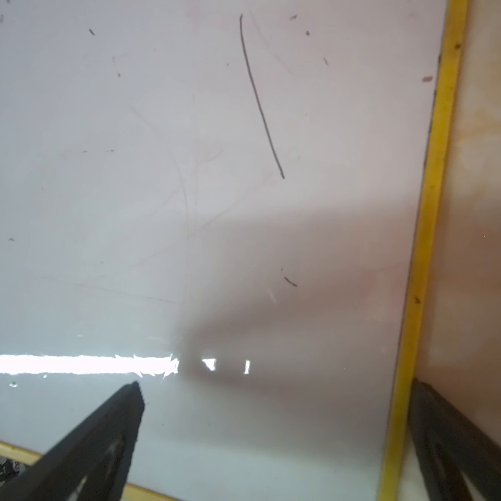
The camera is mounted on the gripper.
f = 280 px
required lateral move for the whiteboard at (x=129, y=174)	Left
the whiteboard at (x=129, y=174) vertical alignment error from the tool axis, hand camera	2.4 in up
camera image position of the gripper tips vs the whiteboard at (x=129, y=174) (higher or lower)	Lower
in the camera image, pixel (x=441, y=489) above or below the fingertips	Below
